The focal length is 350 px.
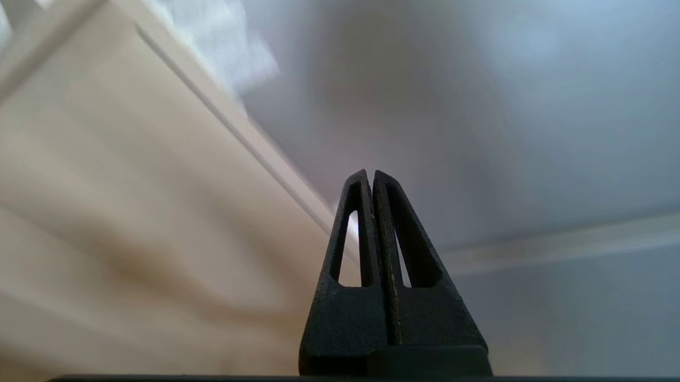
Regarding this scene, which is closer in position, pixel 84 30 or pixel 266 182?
pixel 84 30

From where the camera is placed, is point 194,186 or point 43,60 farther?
point 194,186

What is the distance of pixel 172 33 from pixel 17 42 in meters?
0.158

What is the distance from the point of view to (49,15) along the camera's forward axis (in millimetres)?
292

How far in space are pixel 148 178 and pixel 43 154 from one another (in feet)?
0.443

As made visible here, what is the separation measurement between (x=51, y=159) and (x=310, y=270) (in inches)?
15.20

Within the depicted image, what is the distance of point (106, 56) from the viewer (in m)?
0.313

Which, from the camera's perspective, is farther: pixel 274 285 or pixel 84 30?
pixel 274 285

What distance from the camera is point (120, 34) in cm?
29.3

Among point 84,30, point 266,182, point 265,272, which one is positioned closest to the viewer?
point 84,30

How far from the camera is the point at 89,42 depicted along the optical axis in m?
0.305

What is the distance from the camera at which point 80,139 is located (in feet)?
1.358

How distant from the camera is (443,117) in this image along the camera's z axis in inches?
13.31

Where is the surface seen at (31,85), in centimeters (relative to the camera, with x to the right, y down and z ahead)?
(-31.2, -10.6, 35.7)

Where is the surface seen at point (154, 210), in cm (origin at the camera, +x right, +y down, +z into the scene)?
(-27.0, 2.7, 51.3)

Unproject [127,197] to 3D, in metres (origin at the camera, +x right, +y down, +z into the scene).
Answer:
(-0.300, 0.008, 0.497)

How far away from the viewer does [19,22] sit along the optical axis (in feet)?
0.992

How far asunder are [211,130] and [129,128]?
97 mm

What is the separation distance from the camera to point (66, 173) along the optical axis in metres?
0.477

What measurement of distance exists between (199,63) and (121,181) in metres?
0.258

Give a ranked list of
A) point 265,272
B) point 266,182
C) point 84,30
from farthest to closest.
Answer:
point 265,272 > point 266,182 > point 84,30

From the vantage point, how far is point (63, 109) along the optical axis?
378 mm

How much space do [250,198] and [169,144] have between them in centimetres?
11.4
